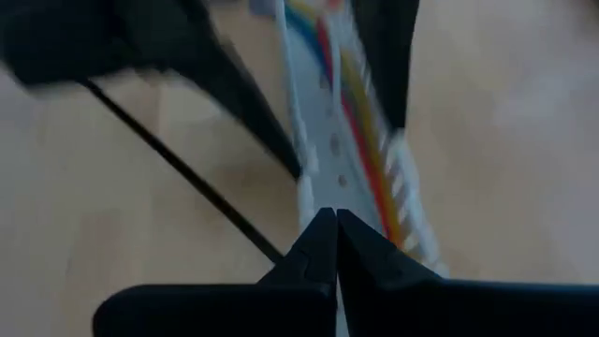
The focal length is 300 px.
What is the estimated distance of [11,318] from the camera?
159 millimetres

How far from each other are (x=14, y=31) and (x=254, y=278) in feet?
0.447

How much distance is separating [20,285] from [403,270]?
209mm

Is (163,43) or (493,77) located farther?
(493,77)

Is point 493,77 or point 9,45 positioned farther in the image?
point 493,77

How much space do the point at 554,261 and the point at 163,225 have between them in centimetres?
21.3

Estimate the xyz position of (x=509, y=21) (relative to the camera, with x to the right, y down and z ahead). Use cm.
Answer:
(16.0, -11.6, 23.4)

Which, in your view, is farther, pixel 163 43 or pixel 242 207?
pixel 242 207

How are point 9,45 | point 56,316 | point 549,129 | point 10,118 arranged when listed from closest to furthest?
point 9,45, point 56,316, point 549,129, point 10,118

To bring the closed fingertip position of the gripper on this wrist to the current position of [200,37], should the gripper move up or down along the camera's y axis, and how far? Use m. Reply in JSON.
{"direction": "up", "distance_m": 0.065}

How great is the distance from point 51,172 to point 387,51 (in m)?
0.219

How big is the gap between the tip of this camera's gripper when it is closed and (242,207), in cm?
8.4

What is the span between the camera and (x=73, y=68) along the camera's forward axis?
0.320ft

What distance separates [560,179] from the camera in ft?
0.575

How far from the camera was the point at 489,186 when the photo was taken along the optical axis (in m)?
0.176

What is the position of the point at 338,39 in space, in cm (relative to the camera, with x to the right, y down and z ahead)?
(2.5, -9.5, 22.1)

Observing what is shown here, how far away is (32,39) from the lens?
0.094m

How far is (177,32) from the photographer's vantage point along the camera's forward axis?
0.343 ft

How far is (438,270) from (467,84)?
5.11 inches

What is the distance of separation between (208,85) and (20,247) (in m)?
0.163

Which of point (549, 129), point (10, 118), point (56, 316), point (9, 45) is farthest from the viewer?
point (10, 118)

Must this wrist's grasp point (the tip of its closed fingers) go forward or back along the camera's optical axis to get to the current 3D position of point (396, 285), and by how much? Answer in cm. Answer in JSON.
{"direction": "back", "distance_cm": 5.3}

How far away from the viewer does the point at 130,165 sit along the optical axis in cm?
19.7

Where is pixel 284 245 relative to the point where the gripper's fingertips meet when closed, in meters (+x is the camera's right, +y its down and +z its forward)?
(-0.021, 0.023, 0.059)

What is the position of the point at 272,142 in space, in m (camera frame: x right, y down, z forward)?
(-0.014, -0.012, 0.133)

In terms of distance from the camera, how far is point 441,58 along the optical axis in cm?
22.1

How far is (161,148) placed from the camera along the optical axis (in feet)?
0.660
